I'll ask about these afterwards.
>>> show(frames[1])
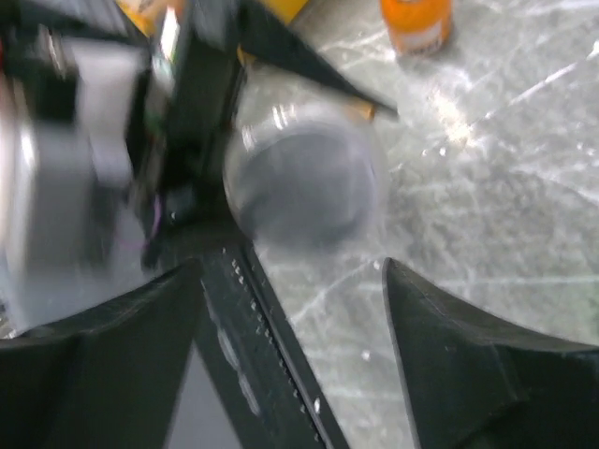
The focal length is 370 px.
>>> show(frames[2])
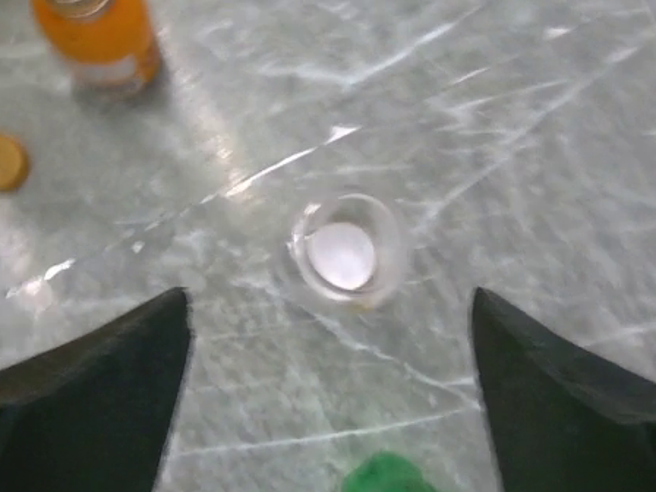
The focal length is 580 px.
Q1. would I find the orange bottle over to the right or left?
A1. Left.

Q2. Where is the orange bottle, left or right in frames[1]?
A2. Right.

